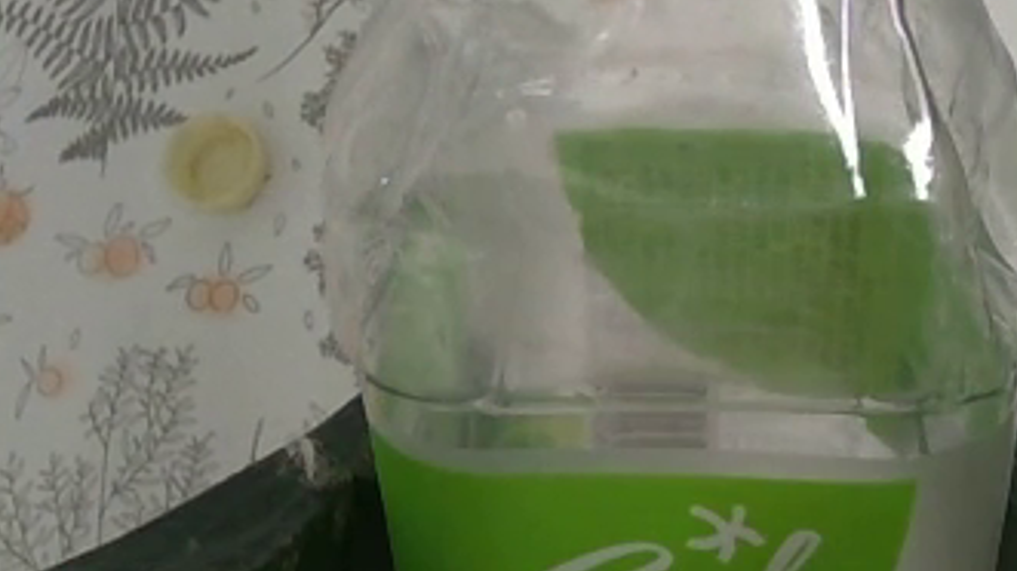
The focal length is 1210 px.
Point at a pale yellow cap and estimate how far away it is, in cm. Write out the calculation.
Location: (213, 167)
Edges: (164, 162), (268, 162)
Apparent span = 268 - 164 = 104 px
Real span ≈ 3.4 cm
Depth = focal length · real span / apparent span = 1210 · 3.4 / 104 = 39.6 cm
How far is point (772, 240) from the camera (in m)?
0.079
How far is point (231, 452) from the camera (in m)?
0.354
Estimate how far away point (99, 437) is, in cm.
35.9
